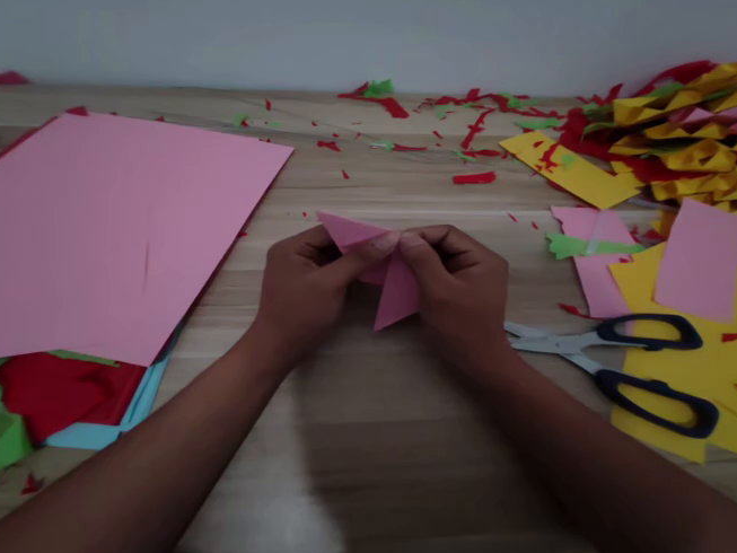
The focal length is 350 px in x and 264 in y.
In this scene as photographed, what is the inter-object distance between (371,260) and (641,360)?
236 mm

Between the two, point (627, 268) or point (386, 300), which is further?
point (627, 268)

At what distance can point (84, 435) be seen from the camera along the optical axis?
221 mm

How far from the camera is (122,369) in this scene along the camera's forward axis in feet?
0.776

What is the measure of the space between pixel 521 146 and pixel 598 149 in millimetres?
90

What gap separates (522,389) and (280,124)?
0.400 m

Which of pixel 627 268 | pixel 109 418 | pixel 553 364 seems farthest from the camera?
pixel 627 268

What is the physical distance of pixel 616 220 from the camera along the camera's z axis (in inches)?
13.39

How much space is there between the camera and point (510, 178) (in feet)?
1.187

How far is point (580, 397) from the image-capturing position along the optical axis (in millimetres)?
260

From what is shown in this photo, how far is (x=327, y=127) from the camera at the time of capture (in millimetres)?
380

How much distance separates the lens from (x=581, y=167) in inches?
14.70

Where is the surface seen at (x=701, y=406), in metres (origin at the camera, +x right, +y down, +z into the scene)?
(0.231, 0.120, 0.254)

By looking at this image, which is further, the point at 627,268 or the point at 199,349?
the point at 627,268

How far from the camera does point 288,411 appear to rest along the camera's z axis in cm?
24.1

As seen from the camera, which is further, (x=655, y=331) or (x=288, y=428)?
(x=655, y=331)

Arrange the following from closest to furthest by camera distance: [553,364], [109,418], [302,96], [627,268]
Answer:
1. [109,418]
2. [553,364]
3. [627,268]
4. [302,96]

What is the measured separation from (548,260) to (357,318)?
183 mm

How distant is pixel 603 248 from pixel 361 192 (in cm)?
23.1

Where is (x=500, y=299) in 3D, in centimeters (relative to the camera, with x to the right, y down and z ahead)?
(7.9, 1.8, 21.5)

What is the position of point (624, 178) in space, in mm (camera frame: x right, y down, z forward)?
(269, -138, 370)

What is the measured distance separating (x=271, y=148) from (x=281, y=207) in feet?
0.317

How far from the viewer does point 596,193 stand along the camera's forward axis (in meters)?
0.356
